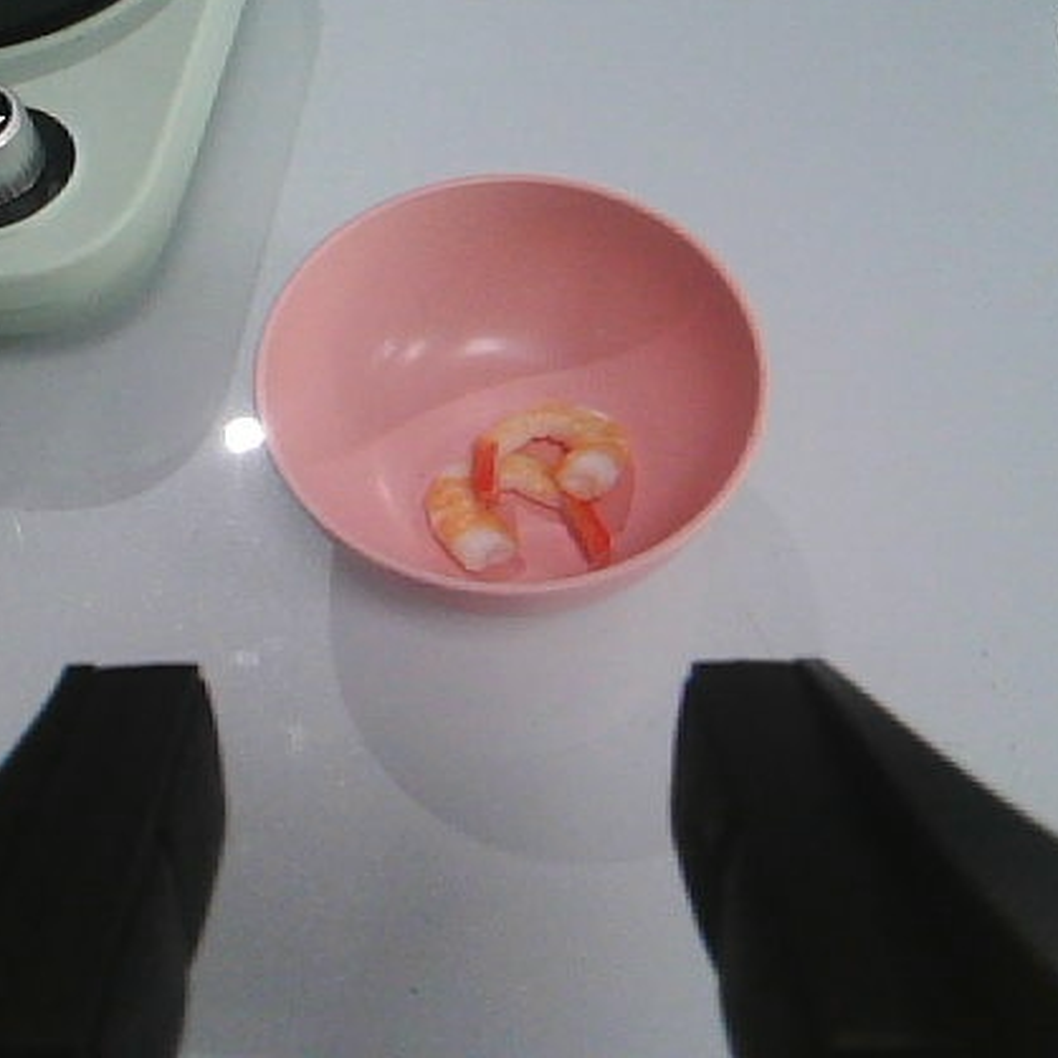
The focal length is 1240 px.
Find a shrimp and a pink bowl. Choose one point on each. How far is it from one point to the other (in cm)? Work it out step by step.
Shrimp: pixel (466, 527), depth ~ 35.1 cm
Pink bowl: pixel (472, 299), depth ~ 37.4 cm
Offset in the image plane ~ 6.7 cm
Depth offset = 37.4 - 35.1 = 2.3 cm
Straight-line distance = sqrt(offset in the image plane**2 + depth offset**2) = sqrt(6.7**2 + 2.3**2) = 7.1 cm
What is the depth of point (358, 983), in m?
0.302
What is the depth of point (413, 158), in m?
0.452
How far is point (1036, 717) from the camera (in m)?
0.330
